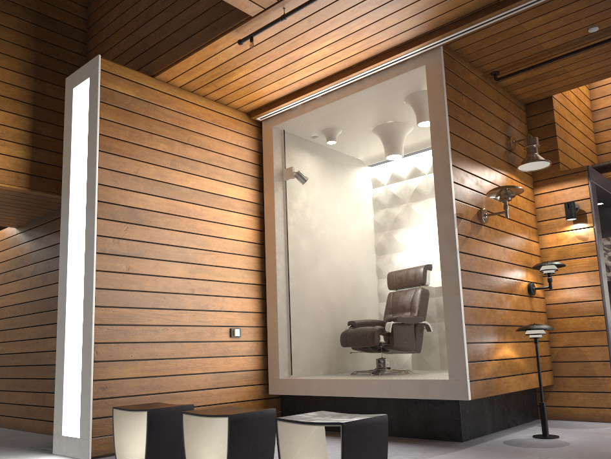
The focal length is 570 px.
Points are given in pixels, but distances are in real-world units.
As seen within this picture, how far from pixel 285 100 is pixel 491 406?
3256 mm

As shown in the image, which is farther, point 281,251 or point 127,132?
point 281,251

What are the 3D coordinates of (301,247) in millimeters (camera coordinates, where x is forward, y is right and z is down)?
(5755, -42, 180)

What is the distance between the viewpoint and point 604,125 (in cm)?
662

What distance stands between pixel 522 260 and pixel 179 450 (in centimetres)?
337

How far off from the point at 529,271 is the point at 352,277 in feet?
6.18

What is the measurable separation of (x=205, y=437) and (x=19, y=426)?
12.0 feet

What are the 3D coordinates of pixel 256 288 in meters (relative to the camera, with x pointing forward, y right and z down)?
(5.45, -0.47, 0.56)

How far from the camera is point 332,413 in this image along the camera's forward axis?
113 inches

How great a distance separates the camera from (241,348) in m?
5.18

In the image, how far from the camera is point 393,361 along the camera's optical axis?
637cm

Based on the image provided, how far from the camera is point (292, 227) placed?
18.7 feet

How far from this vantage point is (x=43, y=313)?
582cm

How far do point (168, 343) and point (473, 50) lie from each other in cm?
343

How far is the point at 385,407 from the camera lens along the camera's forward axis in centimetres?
464

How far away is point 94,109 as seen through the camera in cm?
454

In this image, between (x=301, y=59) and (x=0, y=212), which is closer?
(x=301, y=59)

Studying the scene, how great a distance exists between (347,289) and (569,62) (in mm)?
3015

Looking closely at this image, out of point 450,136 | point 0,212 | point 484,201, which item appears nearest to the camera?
point 450,136

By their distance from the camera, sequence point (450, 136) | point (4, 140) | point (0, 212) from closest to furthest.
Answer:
point (450, 136) < point (4, 140) < point (0, 212)

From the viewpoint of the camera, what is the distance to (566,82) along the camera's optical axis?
535 cm

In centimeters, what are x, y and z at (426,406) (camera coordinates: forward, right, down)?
(440, 94, 138)

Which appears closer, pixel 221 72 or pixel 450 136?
pixel 450 136
